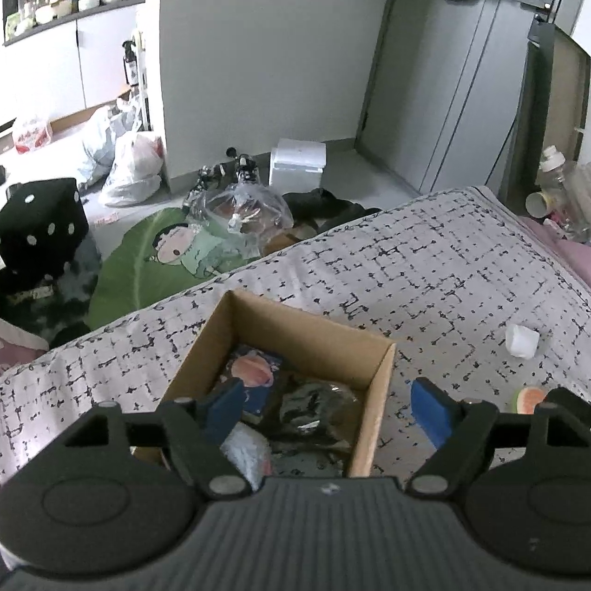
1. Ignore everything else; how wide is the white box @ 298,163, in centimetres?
19.3 centimetres
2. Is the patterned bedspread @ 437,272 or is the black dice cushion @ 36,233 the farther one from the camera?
the black dice cushion
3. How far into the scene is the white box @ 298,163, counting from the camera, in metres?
1.183 metres
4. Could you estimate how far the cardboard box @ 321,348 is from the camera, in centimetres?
30.5 centimetres
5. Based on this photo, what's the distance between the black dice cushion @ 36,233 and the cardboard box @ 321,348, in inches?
38.0 inches
